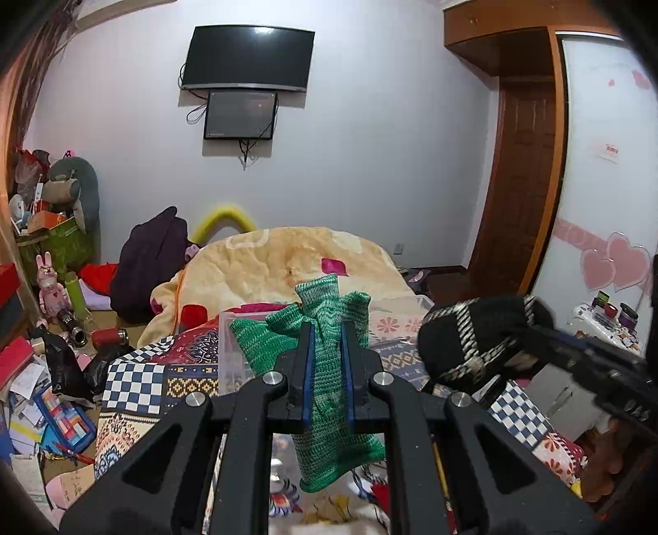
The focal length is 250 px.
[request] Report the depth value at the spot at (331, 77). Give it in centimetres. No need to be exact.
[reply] 125cm
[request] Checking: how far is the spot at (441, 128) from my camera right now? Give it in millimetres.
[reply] 1637mm
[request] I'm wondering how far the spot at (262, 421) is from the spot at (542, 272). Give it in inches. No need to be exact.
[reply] 59in
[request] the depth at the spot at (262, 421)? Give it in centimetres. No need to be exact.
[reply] 6cm
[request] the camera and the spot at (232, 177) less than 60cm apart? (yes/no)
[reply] no
